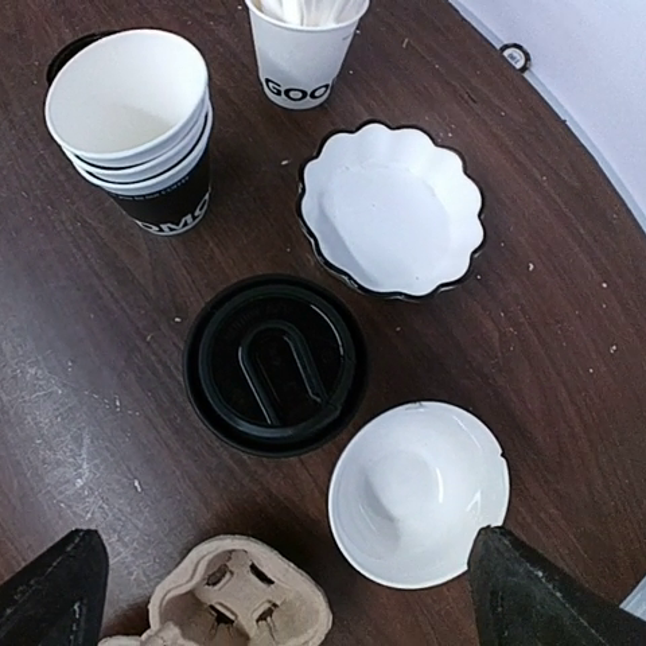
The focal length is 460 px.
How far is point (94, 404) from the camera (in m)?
0.314
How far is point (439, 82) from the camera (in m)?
0.381
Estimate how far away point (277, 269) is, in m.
0.338
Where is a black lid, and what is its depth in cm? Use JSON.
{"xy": [276, 360], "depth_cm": 20.5}
